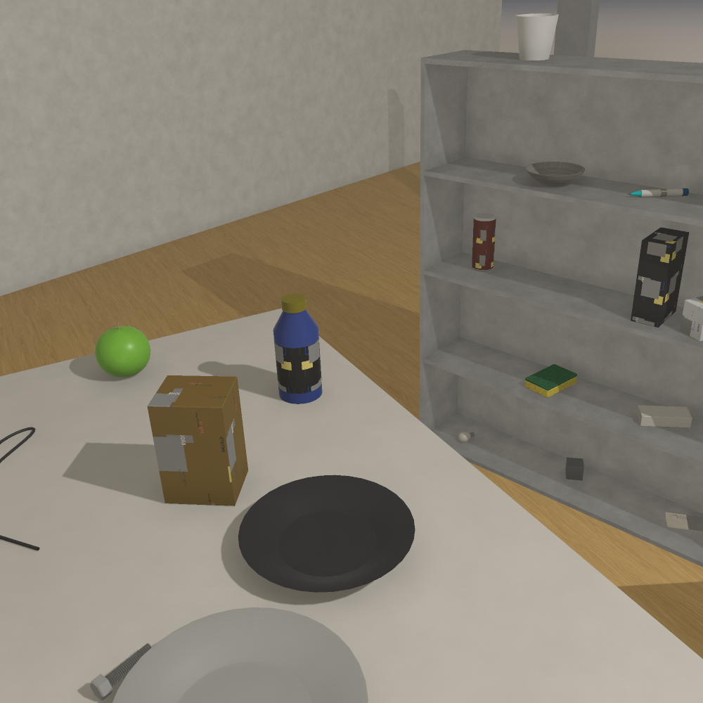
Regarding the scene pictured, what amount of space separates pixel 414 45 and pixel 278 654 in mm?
4590

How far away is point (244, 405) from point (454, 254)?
3.784 ft

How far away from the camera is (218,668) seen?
1.996ft

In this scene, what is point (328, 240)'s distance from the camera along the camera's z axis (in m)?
3.710

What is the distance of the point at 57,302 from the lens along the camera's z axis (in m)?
3.141

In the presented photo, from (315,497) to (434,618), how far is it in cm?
18.7

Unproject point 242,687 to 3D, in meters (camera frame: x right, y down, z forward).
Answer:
(-0.084, 0.258, 0.592)

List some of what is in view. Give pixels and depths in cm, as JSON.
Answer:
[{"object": "bolt", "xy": [115, 675], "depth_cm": 59.7}, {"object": "box", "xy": [199, 439], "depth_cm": 76.1}]

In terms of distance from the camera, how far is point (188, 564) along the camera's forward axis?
2.366 feet

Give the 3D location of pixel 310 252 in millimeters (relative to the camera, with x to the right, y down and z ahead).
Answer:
(-189, -455, 3561)

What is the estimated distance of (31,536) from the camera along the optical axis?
764mm

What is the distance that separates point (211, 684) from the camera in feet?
1.954

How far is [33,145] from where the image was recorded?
314.8 centimetres

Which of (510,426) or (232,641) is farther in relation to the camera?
(510,426)

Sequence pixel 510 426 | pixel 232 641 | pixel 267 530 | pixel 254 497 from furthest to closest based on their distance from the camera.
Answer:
pixel 510 426 → pixel 254 497 → pixel 267 530 → pixel 232 641

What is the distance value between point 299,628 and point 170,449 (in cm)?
23.7

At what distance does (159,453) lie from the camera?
2.539 ft

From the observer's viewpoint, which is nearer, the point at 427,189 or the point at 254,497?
the point at 254,497
